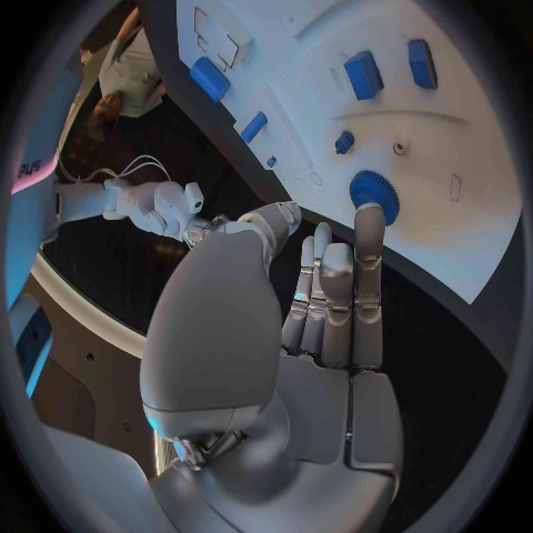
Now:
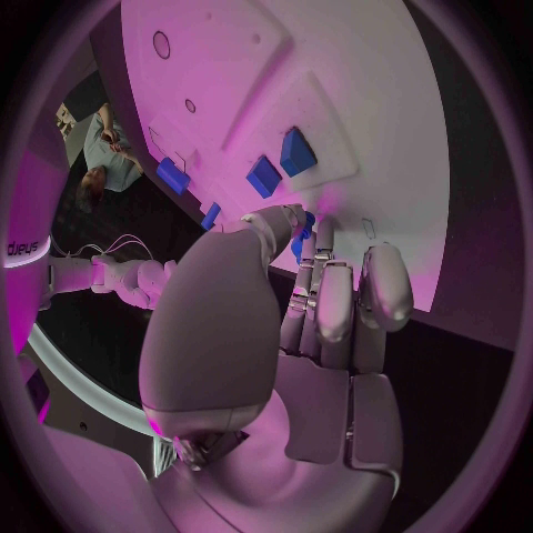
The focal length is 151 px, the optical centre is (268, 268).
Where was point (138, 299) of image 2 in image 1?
[153, 223]
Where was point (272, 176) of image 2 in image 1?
[377, 78]
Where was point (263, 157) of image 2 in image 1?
[368, 54]
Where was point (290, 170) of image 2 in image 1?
[421, 75]
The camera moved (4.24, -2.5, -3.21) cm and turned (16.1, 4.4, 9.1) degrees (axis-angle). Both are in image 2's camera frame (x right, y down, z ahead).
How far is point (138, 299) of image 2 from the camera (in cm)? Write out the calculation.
In image 1: (153, 223)
Lens distortion: too large to triangulate
Depth ~ 31.2 cm
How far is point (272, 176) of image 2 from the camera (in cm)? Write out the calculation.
In image 1: (377, 78)
Lens distortion: too large to triangulate
Depth ~ 10.7 cm
